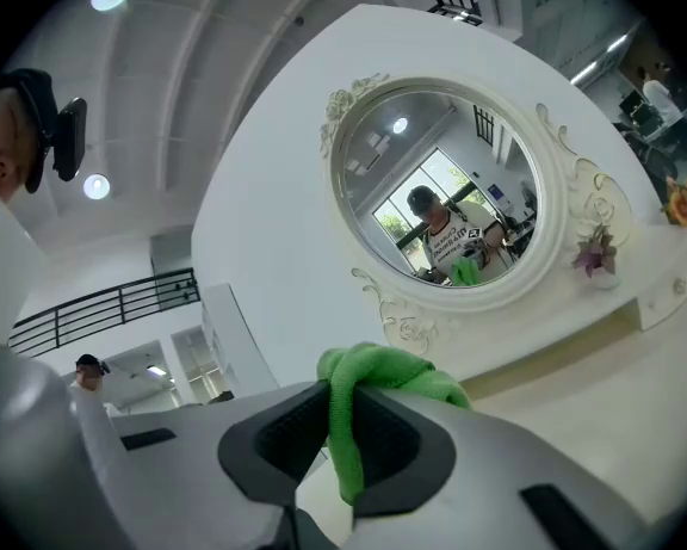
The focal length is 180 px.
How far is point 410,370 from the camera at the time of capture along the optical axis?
0.313 feet

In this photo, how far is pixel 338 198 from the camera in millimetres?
528

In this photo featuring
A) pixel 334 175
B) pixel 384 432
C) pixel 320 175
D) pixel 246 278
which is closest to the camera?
pixel 384 432

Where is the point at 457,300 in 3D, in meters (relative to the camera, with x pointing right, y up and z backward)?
(0.253, -0.052, -0.358)

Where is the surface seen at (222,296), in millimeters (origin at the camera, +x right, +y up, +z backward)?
(-1047, -170, -1384)

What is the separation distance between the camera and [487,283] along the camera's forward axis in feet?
1.07

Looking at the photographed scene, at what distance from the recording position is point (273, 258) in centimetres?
89.2

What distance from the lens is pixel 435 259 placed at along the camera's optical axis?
419 mm

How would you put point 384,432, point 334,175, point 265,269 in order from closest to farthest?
point 384,432
point 334,175
point 265,269

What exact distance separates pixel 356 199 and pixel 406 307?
13.59 inches

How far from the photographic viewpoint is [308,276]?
0.73 meters

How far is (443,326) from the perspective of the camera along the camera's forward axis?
0.39m

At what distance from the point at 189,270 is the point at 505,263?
4.67 metres

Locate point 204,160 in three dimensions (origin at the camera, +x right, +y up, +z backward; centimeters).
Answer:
(-349.8, 297.8, -355.3)

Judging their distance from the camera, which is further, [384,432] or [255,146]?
[255,146]

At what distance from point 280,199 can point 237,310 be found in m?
1.08

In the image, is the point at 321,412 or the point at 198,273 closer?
the point at 321,412

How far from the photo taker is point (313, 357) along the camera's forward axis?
0.82m

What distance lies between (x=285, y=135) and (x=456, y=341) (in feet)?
3.31

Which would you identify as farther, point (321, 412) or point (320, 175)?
point (320, 175)

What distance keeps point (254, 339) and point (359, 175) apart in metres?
1.37

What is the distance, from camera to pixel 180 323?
2.39 metres

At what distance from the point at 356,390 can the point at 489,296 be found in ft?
1.24
